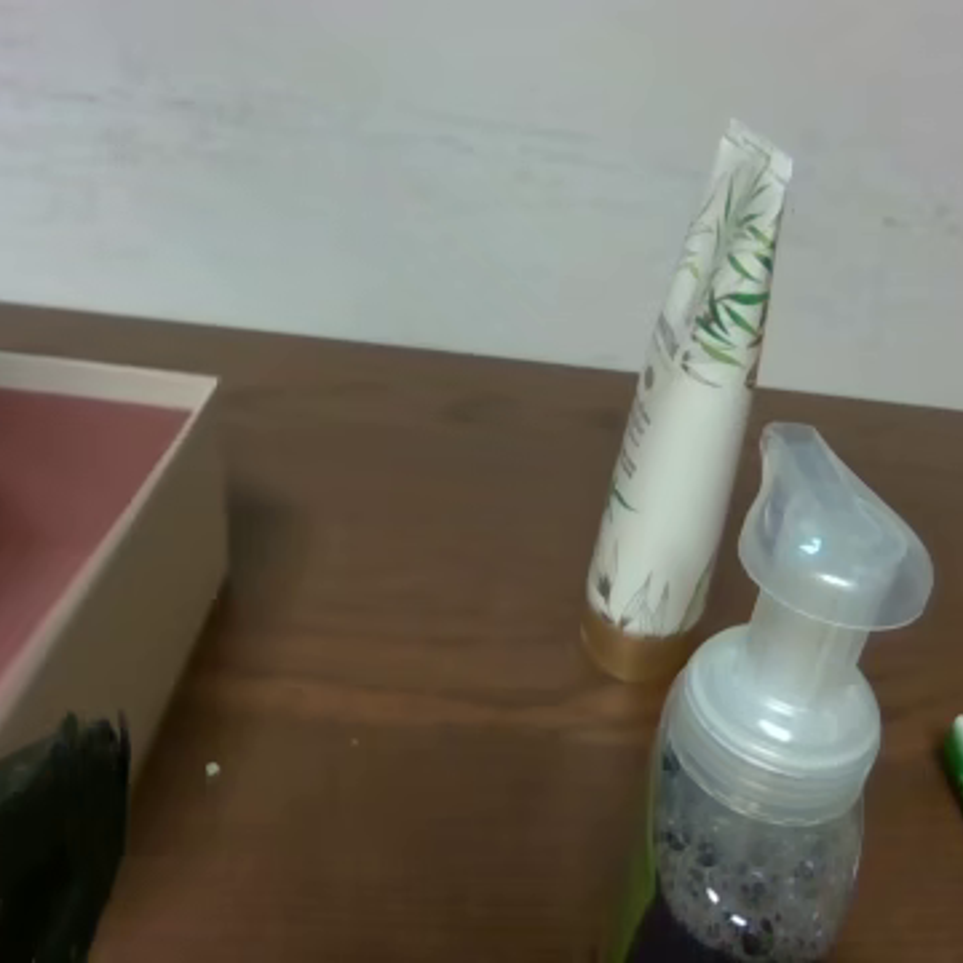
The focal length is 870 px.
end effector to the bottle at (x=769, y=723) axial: 60 mm
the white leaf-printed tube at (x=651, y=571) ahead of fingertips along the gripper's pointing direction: 211 mm
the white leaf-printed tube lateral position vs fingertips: right by 36 mm
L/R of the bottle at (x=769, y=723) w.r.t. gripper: right
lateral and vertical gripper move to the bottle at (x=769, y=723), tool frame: right by 41 mm / down by 41 mm
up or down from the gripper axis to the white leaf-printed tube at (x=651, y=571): down
